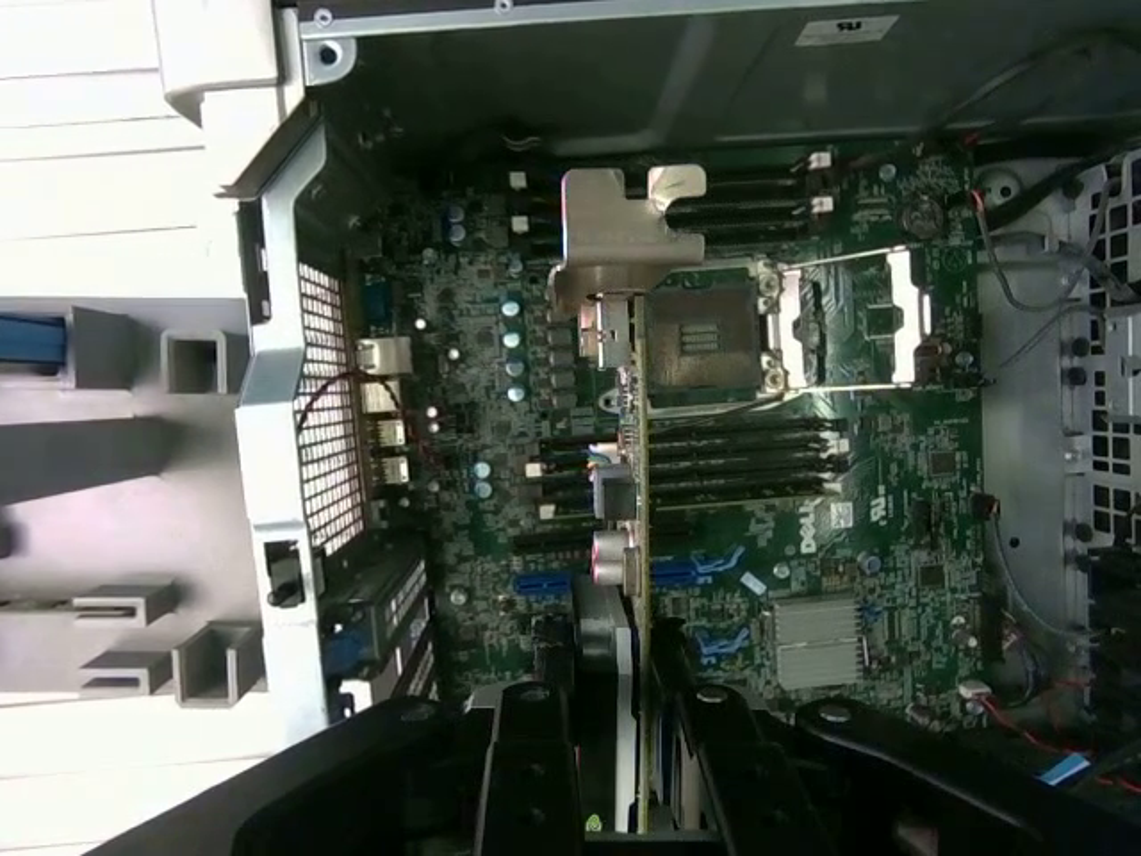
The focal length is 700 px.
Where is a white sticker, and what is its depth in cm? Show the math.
Pixel: (845, 31)
Opposite edges: (800, 35), (891, 27)
Apparent span = sqrt((891 - 800)**2 + (35 - 27)**2) = 91 px
Real span ~ 3.0 cm
Distance from the camera = focal length * real span / apparent span = 700 * 3.0 / 91 = 23.1 cm
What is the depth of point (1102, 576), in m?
0.309
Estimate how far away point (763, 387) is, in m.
0.348
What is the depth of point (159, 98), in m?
0.354
